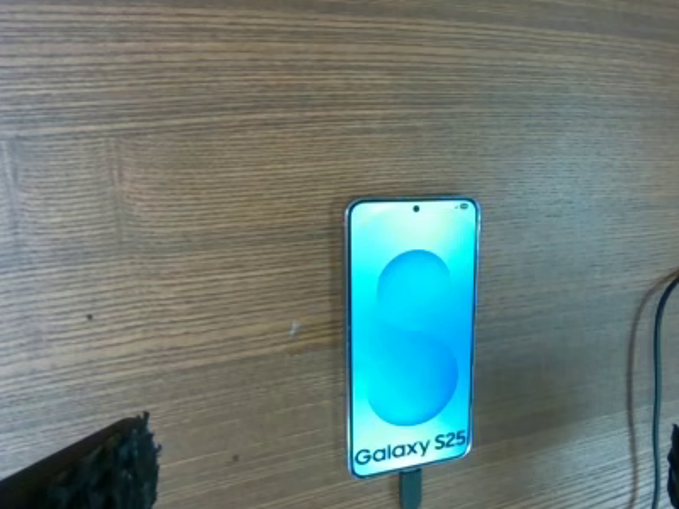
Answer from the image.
[request] how far do the fingers have to go forward to get to the phone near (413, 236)
[reply] 0.180 m.
